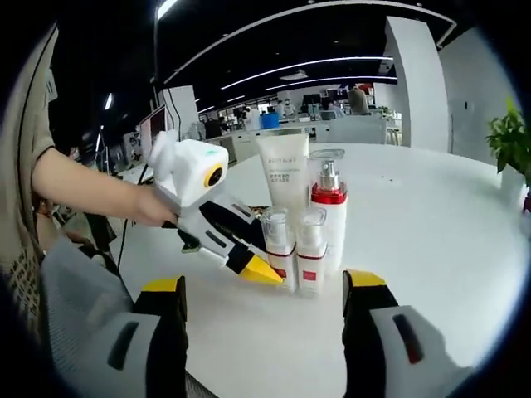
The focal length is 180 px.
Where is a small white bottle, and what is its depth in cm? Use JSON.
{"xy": [279, 235], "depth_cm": 16.3}
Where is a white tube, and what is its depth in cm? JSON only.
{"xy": [283, 152], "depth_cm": 18.3}
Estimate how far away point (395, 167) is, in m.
0.499
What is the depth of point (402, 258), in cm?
19.7
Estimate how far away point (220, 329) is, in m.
0.168
